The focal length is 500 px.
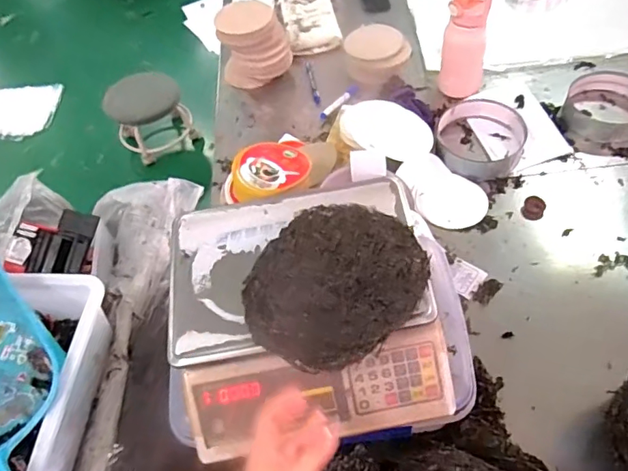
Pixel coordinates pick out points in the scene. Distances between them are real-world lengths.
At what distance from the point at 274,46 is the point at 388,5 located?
1.349 feet

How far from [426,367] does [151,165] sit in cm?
171.6

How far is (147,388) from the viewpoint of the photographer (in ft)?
2.349

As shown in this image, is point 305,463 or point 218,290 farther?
point 218,290

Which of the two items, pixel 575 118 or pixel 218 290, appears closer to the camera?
pixel 218 290

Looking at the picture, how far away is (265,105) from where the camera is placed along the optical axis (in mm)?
1247

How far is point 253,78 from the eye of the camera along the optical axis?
4.123 feet

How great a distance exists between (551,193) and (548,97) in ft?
0.933

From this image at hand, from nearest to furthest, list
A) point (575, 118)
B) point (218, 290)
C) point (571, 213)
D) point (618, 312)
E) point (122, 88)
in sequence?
1. point (218, 290)
2. point (618, 312)
3. point (571, 213)
4. point (575, 118)
5. point (122, 88)

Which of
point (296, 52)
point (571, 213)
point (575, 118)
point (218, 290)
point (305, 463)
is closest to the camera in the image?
point (305, 463)

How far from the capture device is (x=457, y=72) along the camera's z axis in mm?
1152

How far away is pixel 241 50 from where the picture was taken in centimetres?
119.5

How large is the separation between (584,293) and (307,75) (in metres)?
0.829

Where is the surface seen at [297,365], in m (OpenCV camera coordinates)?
(-0.017, 0.145, 0.542)

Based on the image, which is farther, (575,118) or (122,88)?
(122,88)

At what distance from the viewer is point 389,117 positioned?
1.109 metres

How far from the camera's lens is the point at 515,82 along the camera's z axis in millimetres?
1202

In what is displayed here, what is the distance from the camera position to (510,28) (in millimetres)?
1474

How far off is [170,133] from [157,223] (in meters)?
1.358

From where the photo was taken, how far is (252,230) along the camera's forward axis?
0.663 m

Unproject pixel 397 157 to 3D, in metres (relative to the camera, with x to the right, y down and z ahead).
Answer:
(0.172, -0.157, 1.036)

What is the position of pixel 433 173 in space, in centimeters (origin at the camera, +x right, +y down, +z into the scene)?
(24.8, -12.7, 104.4)

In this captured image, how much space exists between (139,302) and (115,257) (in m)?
0.107
